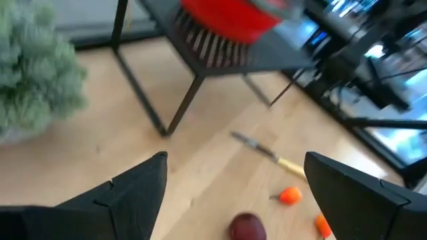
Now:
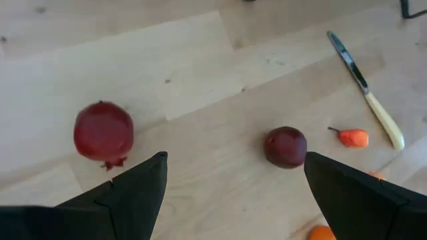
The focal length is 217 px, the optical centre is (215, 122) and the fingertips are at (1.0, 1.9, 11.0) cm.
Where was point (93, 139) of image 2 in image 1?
out of view
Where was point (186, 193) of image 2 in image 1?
out of view
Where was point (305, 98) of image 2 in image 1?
[240, 184]
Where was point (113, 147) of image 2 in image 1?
out of view
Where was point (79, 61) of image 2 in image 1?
out of view
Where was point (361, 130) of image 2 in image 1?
[290, 186]
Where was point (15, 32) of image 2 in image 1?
out of view
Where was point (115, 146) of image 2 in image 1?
out of view
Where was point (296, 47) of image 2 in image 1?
[214, 152]
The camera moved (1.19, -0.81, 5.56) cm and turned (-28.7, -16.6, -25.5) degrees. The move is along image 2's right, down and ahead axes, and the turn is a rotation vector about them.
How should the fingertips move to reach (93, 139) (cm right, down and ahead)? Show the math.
Match in image 1: out of view, so can't triangulate
Depth ≈ 15.2 cm
Right of the camera = (x - centre x) · depth / focal length = (93 - 215) · 15.2 / 217 = -8.5 cm
Down from the camera = (y - centre y) · depth / focal length = (139 - 122) · 15.2 / 217 = 1.2 cm
From the fingertips = (right, down, depth) - fingertips = (-8.5, 1.2, 15.2) - (1.0, 1.9, 11.0) = (-9.5, -0.7, 4.2) cm
Would the fingertips close on that exact spot? no
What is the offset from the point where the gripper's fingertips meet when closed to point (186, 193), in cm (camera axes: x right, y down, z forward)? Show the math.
Match in image 1: out of view, so can't triangulate
Depth ≈ 21.6 cm
Right of the camera = (x - centre x) · depth / focal length = (186 - 215) · 21.6 / 217 = -2.9 cm
Down from the camera = (y - centre y) · depth / focal length = (193 - 122) · 21.6 / 217 = 7.1 cm
From the fingertips = (right, down, depth) - fingertips = (-2.9, 7.1, 21.6) - (1.0, 1.9, 11.0) = (-3.9, 5.2, 10.6) cm
Would the fingertips close on that exact spot? no
